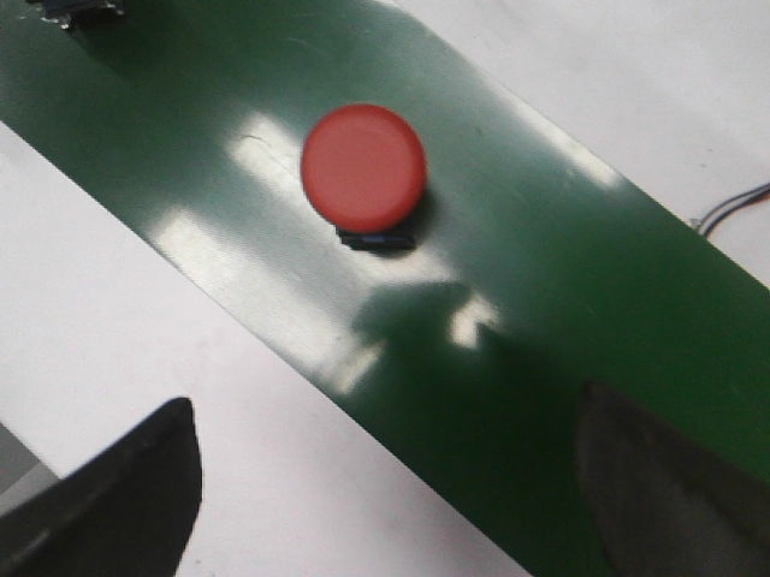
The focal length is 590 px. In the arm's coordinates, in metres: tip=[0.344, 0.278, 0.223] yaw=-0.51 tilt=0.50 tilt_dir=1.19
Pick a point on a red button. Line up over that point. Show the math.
Red button: pixel (365, 171)
Going straight down, the gripper lands at: (412, 395)
Gap right in the image ≈ -0.009 m
Gap up in the image ≈ 0.069 m
Image right, in the arm's axes = (cos(yaw), sin(yaw)) = (cos(-0.51), sin(-0.51)) = (0.873, -0.488)
Image up, in the arm's axes = (-sin(yaw), cos(yaw)) = (0.488, 0.873)
Move = gap right * image right + gap up * image up = -0.009 * (0.873, -0.488) + 0.069 * (0.488, 0.873) = (0.026, 0.065) m
Goal = tip + move = (0.344, 0.278) + (0.026, 0.065) = (0.370, 0.343) m
Length of the move = sqrt(0.026^2 + 0.065^2) = 0.070 m
Lined up before moving (within 0.02 m)? 0.070 >= 0.02, so no
